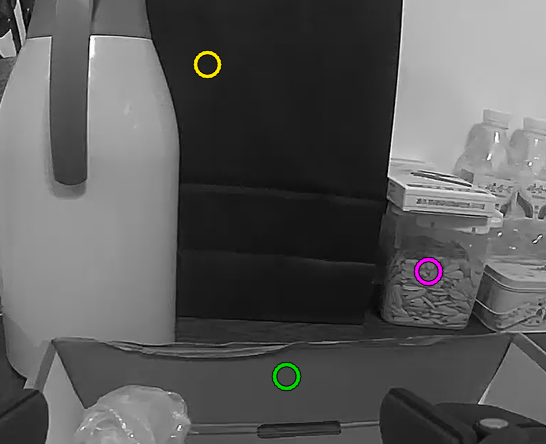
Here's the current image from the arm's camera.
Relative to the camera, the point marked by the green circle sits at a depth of 322mm.
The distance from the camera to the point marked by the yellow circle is 450mm.
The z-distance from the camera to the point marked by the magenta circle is 495mm.
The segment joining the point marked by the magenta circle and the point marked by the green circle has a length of 230mm.
